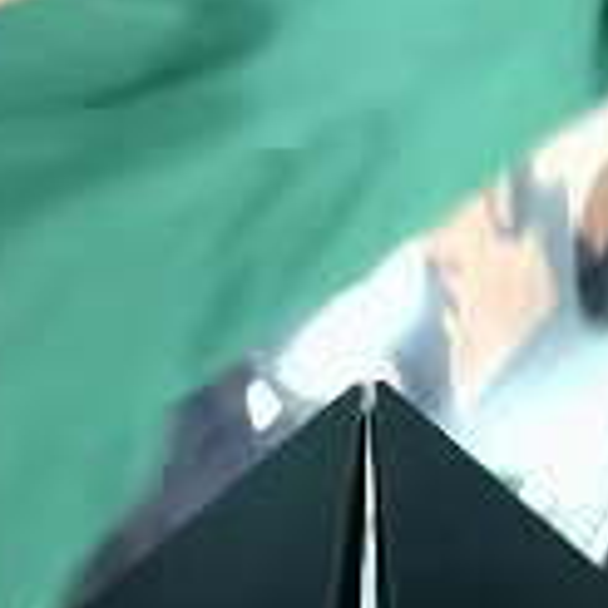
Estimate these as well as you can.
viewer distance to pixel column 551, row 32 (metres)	0.63
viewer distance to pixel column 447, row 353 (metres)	0.63
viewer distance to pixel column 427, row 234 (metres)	0.59
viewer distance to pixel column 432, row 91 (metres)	0.54
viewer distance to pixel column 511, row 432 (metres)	0.71
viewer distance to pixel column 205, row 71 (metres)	0.41
